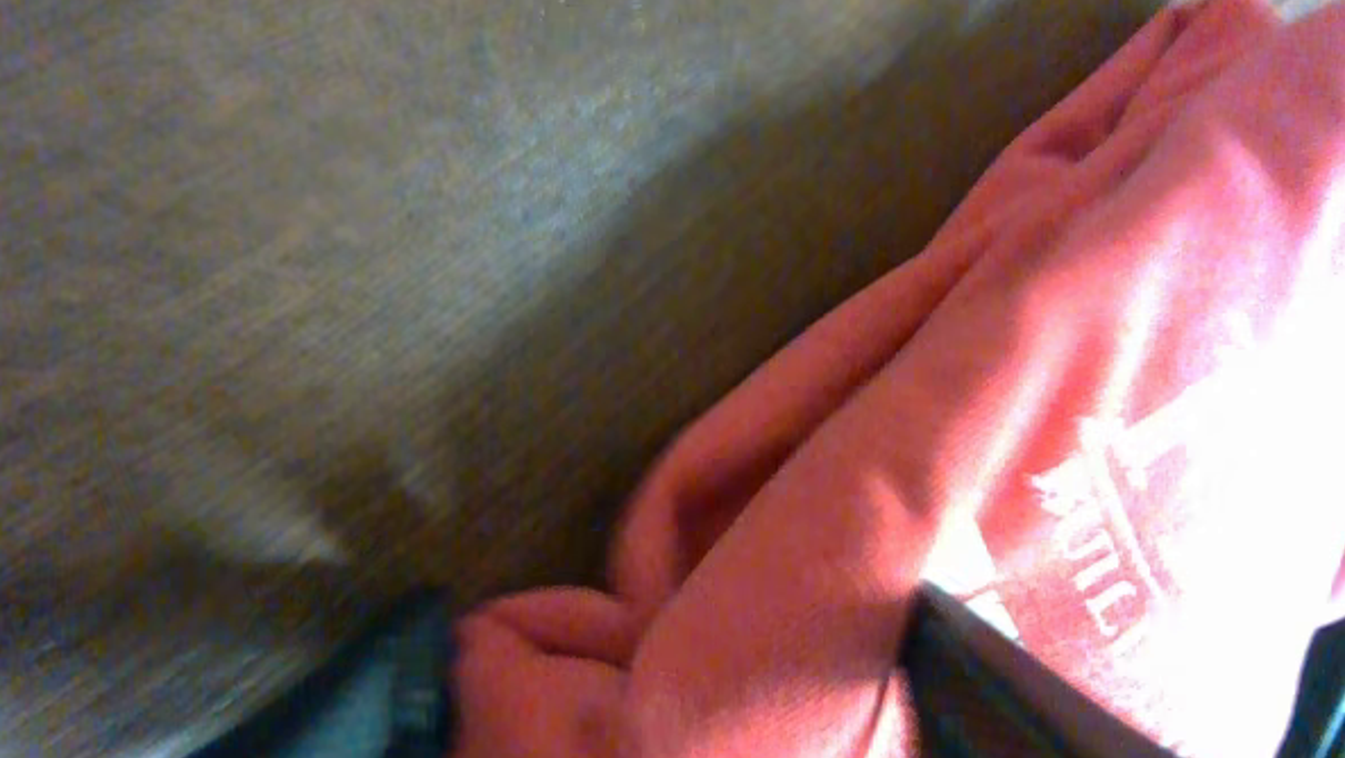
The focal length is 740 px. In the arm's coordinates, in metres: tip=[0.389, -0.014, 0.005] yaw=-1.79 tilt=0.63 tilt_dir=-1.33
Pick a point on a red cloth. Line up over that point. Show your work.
Red cloth: at (1073, 430)
Going straight down, the gripper lands at: (673, 619)
Error right in the image ≈ 0.047 m
Error up in the image ≈ 0.024 m
Image right, in the arm's axes = (cos(yaw), sin(yaw)) = (cos(-1.79), sin(-1.79)) = (-0.217, -0.976)
Image up, in the arm's axes = (-sin(yaw), cos(yaw)) = (0.976, -0.217)
Move = error right × image right + error up × image up = 0.047 × (-0.217, -0.976) + 0.024 × (0.976, -0.217) = (0.013, -0.051) m
New position = tip + move = (0.389, -0.014) + (0.013, -0.051) = (0.402, -0.065) m
Distance to move = √(0.013² + (-0.051)²) = 0.053 m
Lined up to begin with (within 0.02 m)? 0.053 ≥ 0.02, so no
